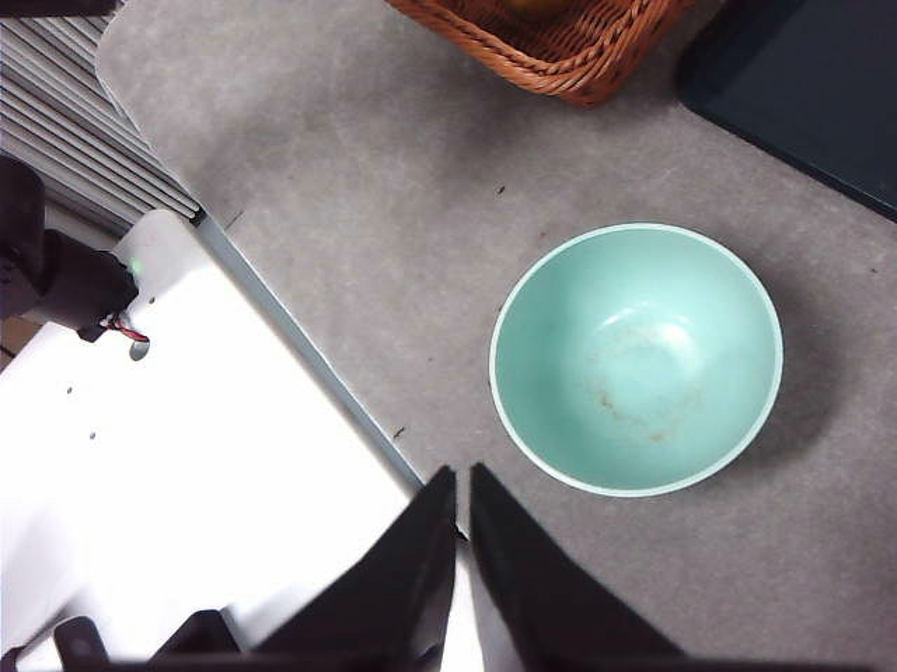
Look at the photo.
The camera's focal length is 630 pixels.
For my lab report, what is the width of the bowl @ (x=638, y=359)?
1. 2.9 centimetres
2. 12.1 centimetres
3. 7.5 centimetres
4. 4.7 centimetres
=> 2
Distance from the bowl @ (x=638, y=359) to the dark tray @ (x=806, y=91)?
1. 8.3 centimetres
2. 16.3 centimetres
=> 2
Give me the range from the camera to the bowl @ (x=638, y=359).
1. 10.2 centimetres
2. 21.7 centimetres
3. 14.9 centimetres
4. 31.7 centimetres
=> 4
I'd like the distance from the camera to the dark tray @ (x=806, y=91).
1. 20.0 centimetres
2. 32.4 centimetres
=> 2
